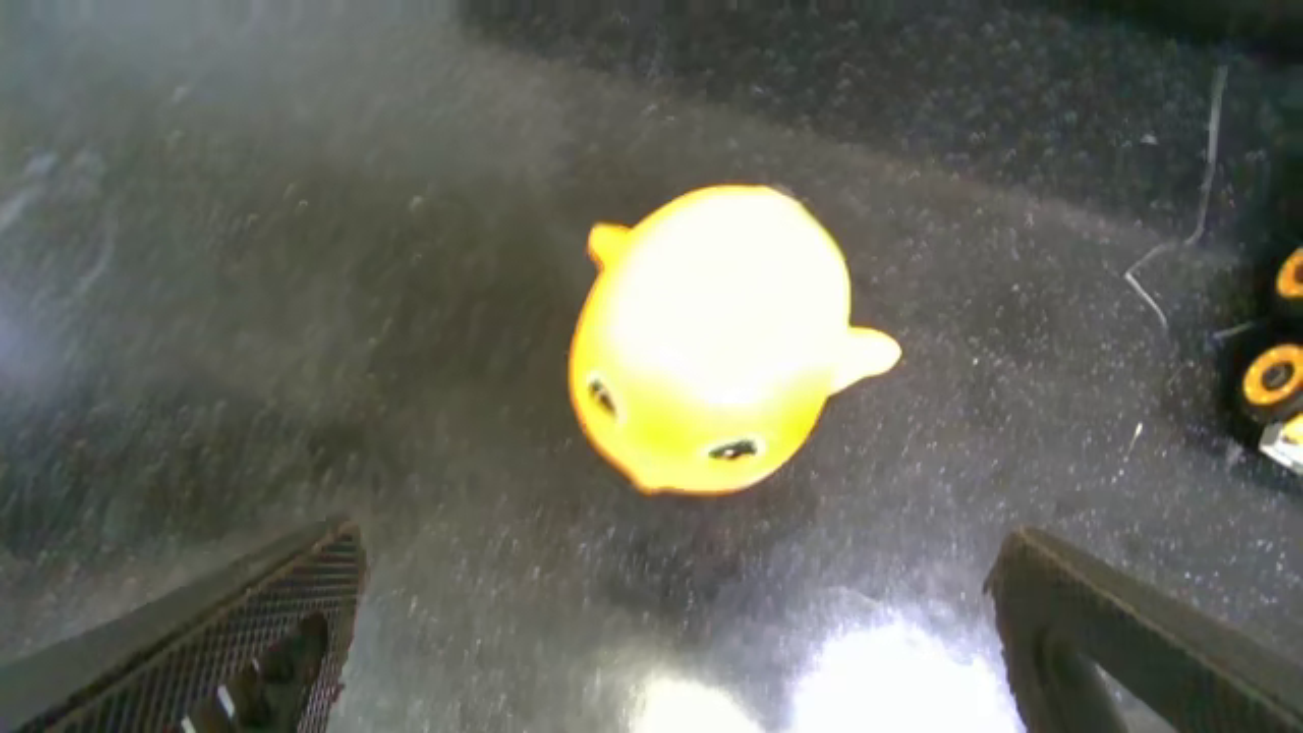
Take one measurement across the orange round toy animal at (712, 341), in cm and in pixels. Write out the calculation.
True size ≈ 6.0 cm
Opposite edges: (639, 223), (786, 460)
Size in the image = √((786 − 639)² + (460 − 223)²) = 279 px
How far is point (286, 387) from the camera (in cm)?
28.2
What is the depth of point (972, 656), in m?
0.233
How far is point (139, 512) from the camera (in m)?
0.279
